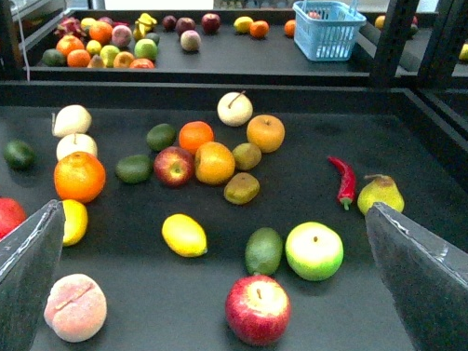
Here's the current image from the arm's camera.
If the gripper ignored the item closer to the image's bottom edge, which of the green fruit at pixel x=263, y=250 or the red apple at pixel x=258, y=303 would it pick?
The green fruit
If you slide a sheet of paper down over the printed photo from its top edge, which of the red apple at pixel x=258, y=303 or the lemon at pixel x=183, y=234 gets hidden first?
The lemon
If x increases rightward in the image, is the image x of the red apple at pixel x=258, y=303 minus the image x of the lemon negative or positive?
Positive
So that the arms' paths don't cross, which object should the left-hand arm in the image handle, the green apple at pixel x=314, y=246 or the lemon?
The lemon
